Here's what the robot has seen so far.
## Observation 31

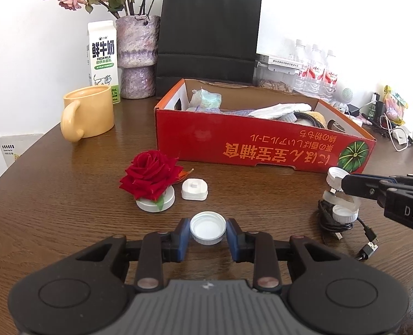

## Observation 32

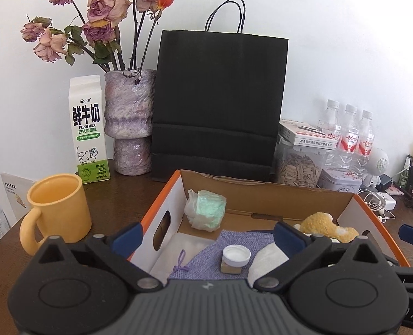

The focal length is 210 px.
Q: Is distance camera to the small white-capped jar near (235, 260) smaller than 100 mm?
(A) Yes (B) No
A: B
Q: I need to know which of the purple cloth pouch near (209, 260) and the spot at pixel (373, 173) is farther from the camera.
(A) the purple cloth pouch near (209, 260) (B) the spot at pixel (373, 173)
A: B
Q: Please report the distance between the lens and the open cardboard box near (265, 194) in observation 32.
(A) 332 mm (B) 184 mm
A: A
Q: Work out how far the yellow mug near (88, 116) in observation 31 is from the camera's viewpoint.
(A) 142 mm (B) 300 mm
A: B
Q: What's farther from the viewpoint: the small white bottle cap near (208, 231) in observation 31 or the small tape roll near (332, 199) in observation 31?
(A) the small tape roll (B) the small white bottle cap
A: A
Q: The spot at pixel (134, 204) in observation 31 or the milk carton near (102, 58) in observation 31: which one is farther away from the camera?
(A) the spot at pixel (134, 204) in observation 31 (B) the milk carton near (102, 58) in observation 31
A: B
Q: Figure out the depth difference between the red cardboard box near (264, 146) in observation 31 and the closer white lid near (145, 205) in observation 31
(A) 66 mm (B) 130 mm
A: A
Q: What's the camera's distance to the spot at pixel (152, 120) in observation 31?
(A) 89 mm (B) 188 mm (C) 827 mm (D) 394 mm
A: D
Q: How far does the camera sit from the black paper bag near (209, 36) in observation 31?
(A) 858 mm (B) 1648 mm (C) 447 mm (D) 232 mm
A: C
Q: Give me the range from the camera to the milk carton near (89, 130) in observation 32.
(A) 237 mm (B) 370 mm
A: B
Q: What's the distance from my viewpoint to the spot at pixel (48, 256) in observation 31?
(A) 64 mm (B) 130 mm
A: B
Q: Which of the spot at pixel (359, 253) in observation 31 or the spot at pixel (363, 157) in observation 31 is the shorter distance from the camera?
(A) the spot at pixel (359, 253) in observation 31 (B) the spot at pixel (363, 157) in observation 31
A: A
